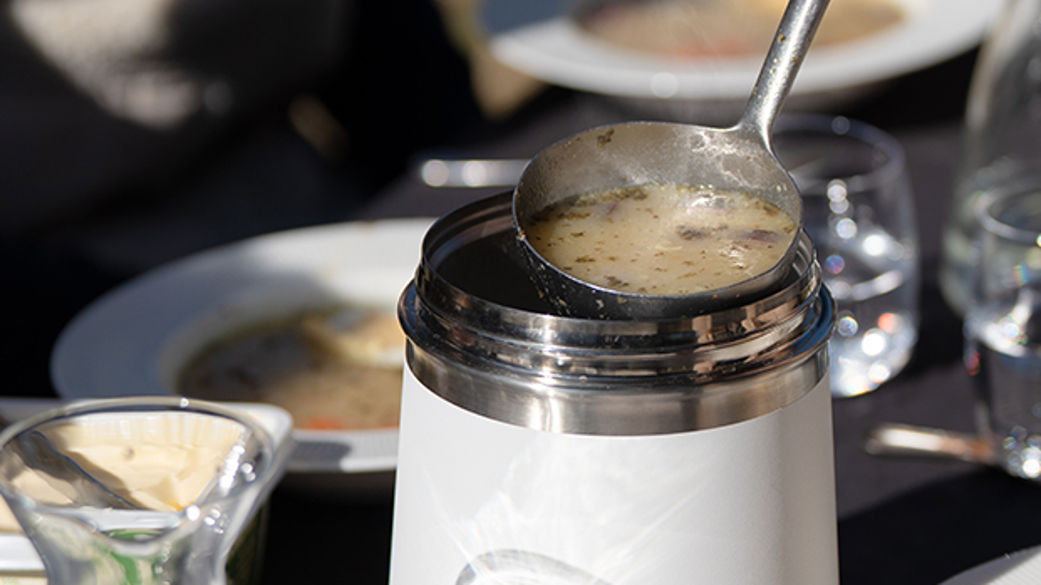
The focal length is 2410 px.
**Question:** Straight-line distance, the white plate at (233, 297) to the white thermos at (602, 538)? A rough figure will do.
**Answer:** 39 cm

